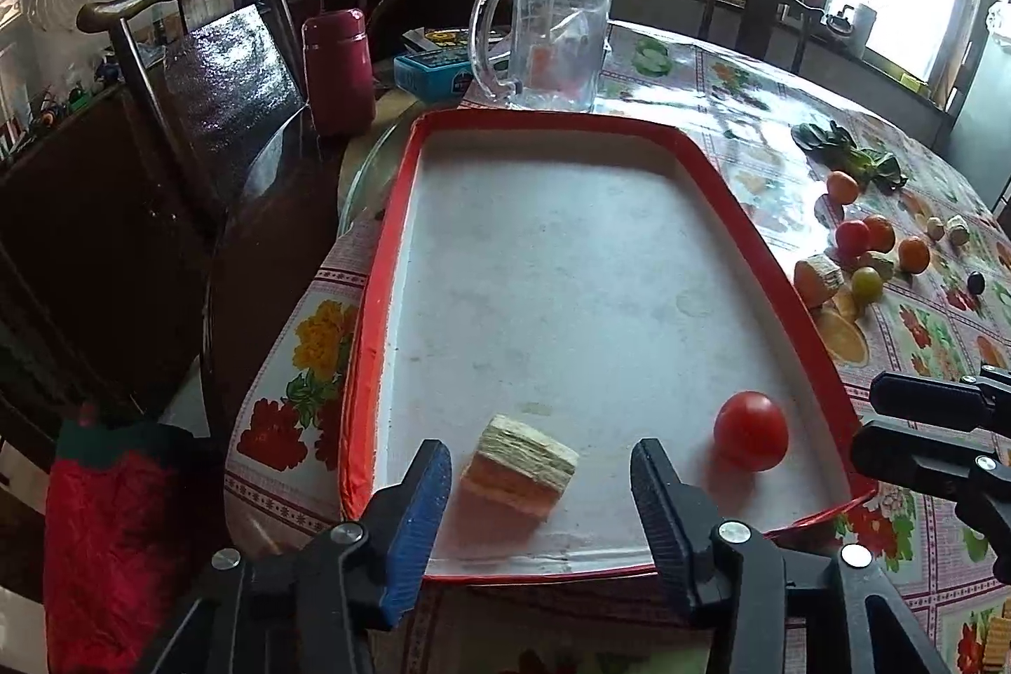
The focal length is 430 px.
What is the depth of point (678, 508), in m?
0.09
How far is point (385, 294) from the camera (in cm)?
18.7
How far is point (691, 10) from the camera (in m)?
1.15
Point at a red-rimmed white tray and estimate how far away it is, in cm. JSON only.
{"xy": [570, 274], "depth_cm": 22.9}
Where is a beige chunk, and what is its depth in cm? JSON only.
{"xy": [519, 467], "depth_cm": 13.5}
